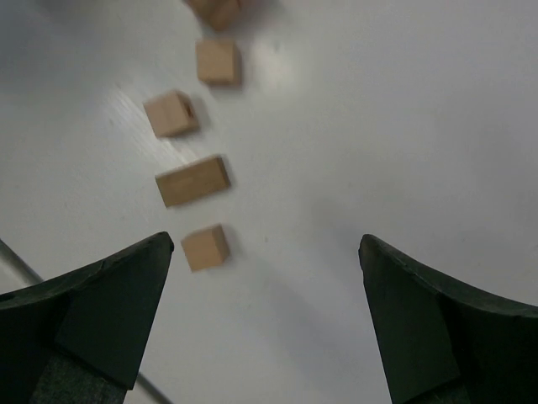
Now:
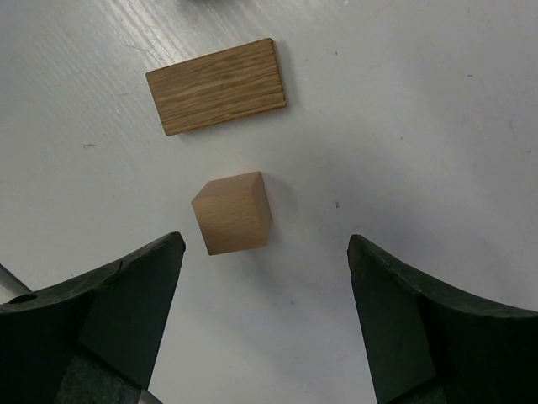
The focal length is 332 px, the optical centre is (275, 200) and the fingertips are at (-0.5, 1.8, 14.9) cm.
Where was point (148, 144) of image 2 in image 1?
[155, 214]
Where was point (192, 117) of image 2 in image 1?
[179, 196]
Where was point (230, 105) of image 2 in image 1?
[198, 188]
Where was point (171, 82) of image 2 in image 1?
[168, 180]
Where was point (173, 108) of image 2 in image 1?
[169, 192]
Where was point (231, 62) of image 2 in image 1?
[197, 167]
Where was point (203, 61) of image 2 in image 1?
[183, 168]
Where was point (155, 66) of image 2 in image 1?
[159, 172]
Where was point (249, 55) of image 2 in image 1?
[206, 163]
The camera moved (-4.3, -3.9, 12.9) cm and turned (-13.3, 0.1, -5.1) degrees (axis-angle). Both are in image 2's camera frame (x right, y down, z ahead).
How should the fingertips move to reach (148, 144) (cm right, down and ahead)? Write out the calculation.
Same point in image 1: (155, 214)
Lens distortion: small, but the parallax is too slight for a reliable depth
Depth ~ 17.4 cm
Right of the camera = (x - centre x) * depth / focal length = (148 - 275) * 17.4 / 332 = -6.7 cm
Down from the camera = (y - centre y) * depth / focal length = (144 - 200) * 17.4 / 332 = -2.9 cm
Offset = (right, down, depth) - fingertips = (-6.7, -2.9, 17.4) - (-0.5, 1.8, 14.9) = (-6.2, -4.7, 2.5) cm
Would closing now pinch that exact spot? no
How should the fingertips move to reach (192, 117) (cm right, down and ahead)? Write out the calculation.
Same point in image 1: (179, 196)
Lens distortion: small
Corrected for the turn = (179, 196) rotated by (13.3, -0.1, 5.1) degrees = (179, 108)
Parallax in x = 179 - 192 = -13 px
Pixels from centre = 179 - 275 = -96 px
Depth = (focal length * move right - pixels from centre * move ahead) / parallax = (332 * (-4.3) - (-96) * 12.9) / (-13) = (-1427.6 - (-1238.4)) / (-13) = -189.2 / (-13) = 14.6 cm
Right of the camera = (x - centre x) * depth / focal length = (192 - 275) * 14.6 / 332 = -3.6 cm
Down from the camera = (y - centre y) * depth / focal length = (117 - 200) * 14.6 / 332 = -3.6 cm
Offset = (right, down, depth) - fingertips = (-3.6, -3.6, 14.6) - (-0.5, 1.8, 14.9) = (-3.1, -5.4, -0.3) cm
Would closing now pinch that exact spot? no
